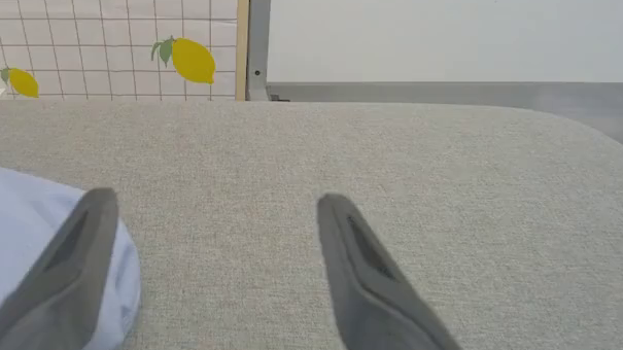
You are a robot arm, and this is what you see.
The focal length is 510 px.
**From where this photo was taken, how far away is the spot at pixel [373, 40]?
A: 3.93 m
B: 1.17 m
C: 2.14 m**
B: 1.17 m

**Could you check if the spot at pixel [303, 79] is closer to the camera than 2 m?
A: Yes
B: No**
A: Yes

**Range to the spot at pixel [579, 94]?
A: 2.26 m
B: 1.42 m**
B: 1.42 m

**Give me the range from the camera to the spot at pixel [475, 155].
A: 0.60 m
B: 0.21 m
C: 0.30 m
D: 0.42 m**
D: 0.42 m

